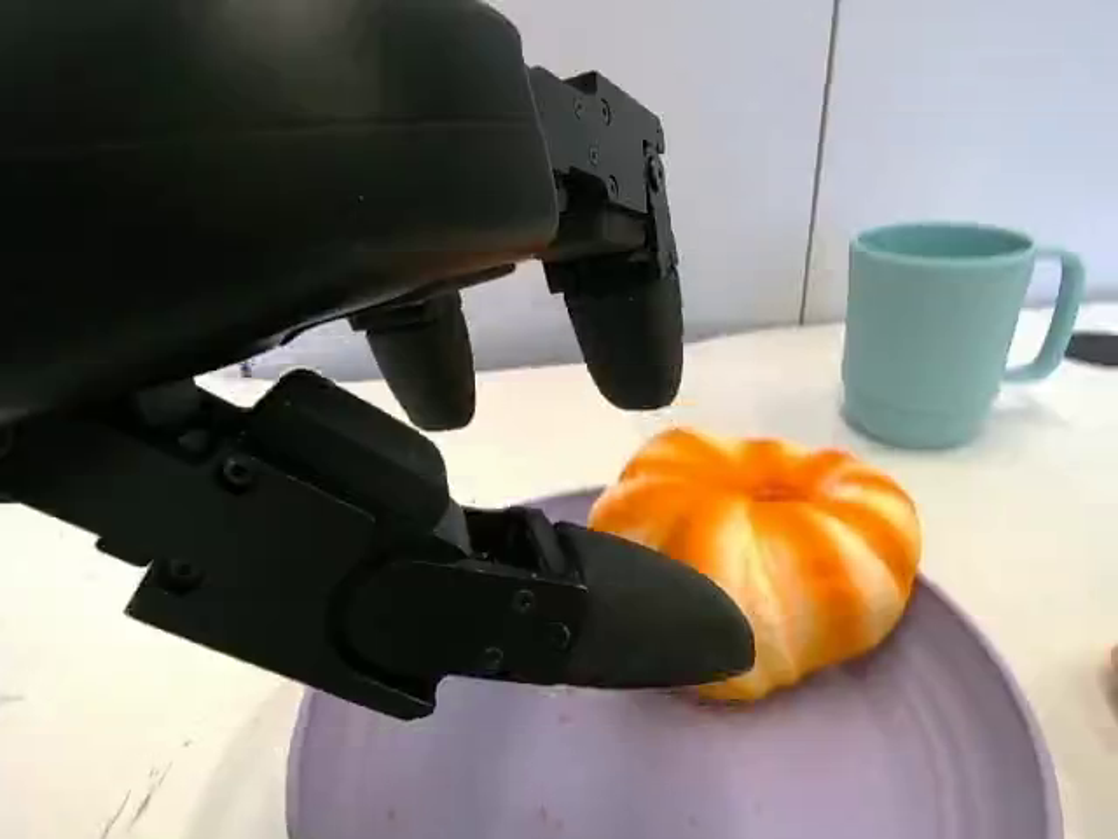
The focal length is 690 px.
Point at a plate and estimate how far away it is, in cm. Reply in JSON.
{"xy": [910, 741], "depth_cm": 19.9}
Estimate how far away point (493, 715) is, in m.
0.215
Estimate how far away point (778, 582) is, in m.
0.195
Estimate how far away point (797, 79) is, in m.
0.409
